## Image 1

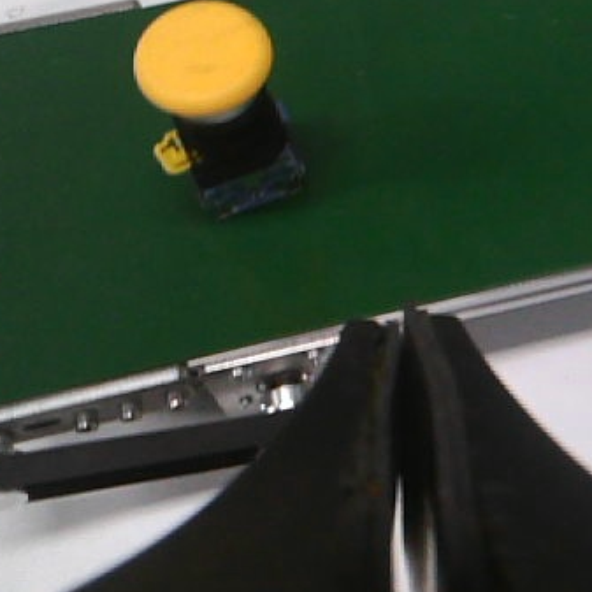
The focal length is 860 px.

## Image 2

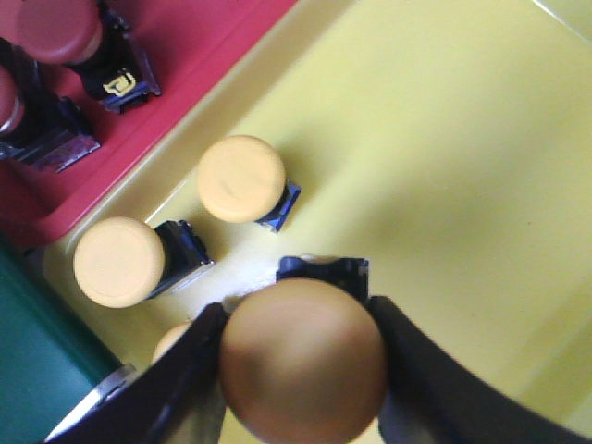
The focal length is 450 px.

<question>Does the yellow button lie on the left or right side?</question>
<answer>Left.</answer>
